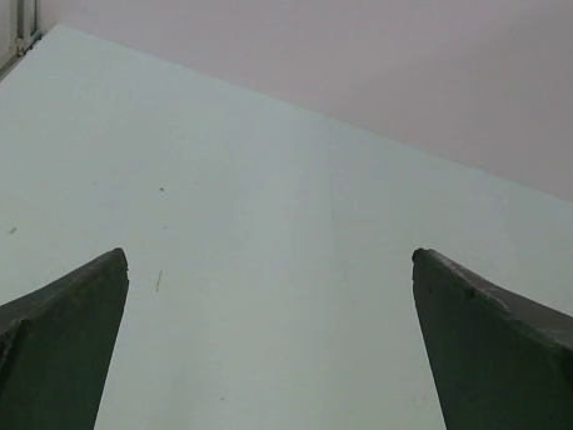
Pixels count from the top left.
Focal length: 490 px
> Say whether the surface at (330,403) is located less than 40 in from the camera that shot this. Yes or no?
yes
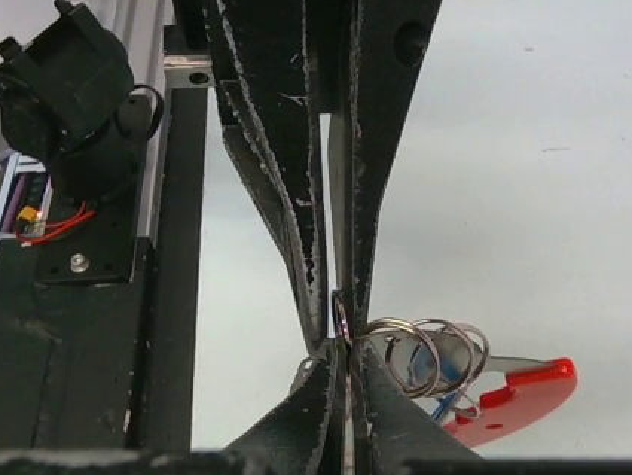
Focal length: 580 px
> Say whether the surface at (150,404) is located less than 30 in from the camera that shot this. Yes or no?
yes
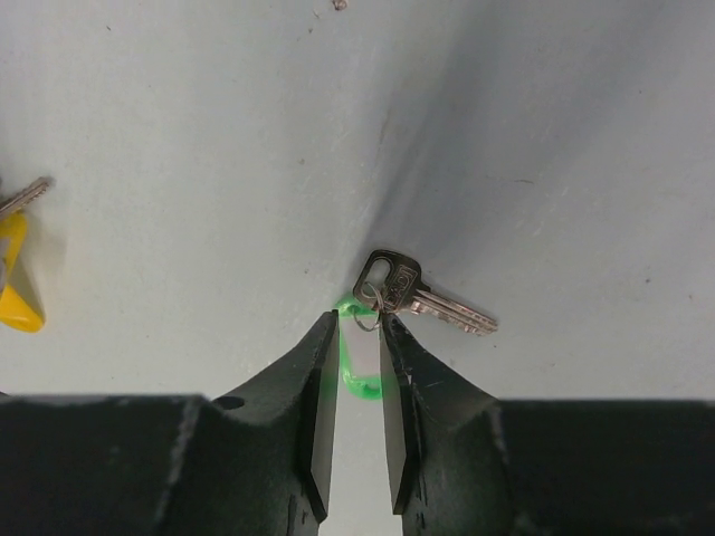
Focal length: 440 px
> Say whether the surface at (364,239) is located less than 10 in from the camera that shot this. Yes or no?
yes
